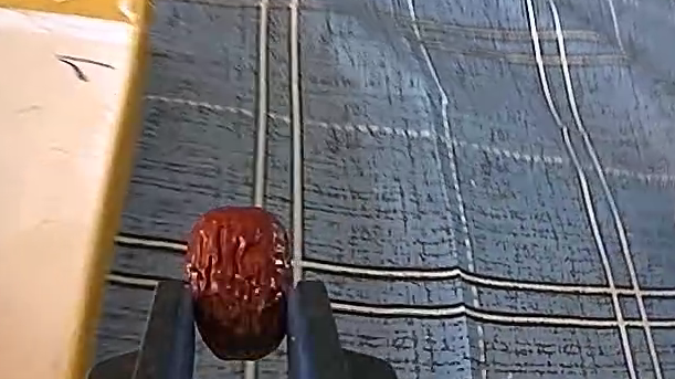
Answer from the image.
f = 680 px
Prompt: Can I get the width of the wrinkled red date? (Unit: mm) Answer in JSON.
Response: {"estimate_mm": 19}

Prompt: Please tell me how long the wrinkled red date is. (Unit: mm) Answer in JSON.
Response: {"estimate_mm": 30}

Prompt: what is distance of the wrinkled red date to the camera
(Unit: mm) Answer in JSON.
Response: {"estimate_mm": 121}

